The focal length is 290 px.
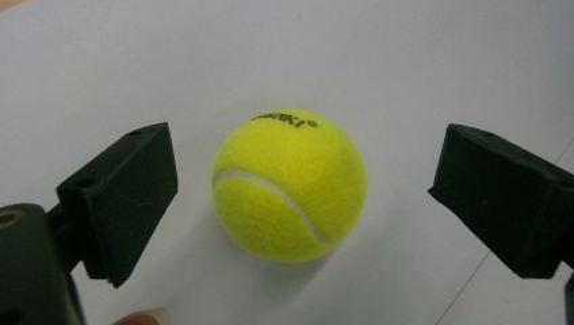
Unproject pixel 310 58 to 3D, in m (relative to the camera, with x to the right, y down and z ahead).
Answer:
(0.016, -0.066, 0.188)

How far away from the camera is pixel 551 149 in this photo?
19.3 centimetres

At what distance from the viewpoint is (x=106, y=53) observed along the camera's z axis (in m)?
0.17

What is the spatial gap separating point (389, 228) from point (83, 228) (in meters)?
0.14

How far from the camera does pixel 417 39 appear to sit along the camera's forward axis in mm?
206

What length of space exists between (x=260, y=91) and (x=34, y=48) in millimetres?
133

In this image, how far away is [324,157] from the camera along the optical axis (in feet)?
0.34

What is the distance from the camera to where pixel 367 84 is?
18.8cm

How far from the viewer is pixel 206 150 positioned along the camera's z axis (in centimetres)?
16.2

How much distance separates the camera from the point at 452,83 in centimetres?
19.8

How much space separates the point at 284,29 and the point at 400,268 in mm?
162

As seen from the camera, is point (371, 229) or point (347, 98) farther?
point (347, 98)

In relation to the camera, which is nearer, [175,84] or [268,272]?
[268,272]

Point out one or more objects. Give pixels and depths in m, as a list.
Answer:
- yellow tennis ball [291, 184]: 0.099 m

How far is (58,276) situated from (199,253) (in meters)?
0.10

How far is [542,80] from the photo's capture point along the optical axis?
0.21m

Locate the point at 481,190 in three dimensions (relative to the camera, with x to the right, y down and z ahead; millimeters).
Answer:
(52, 8, 77)

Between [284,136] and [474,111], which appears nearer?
[284,136]
